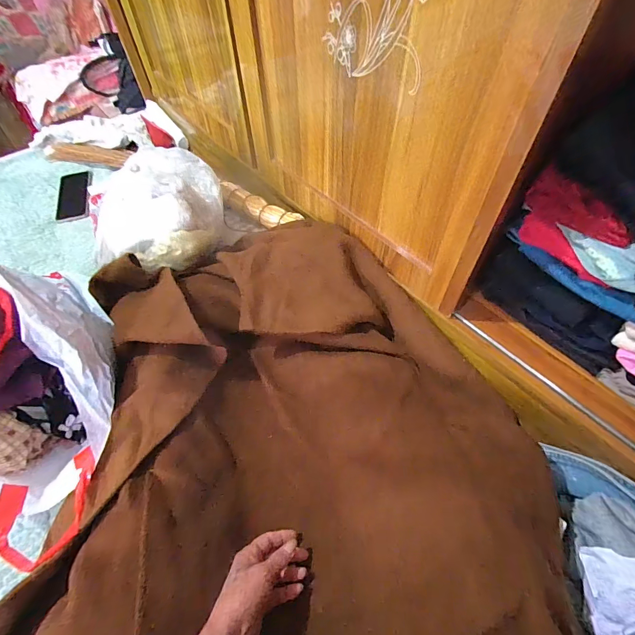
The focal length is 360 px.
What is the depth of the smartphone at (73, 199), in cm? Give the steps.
Edges: (75, 173), (70, 220)
True size parallel to the image plane ≈ 12.3 cm
Size in the image = √((75 − 70)² + (220 − 173)²) = 47 px
Depth = focal length × true size / size in the image = 360 × 12.3 / 47 = 94.2 cm
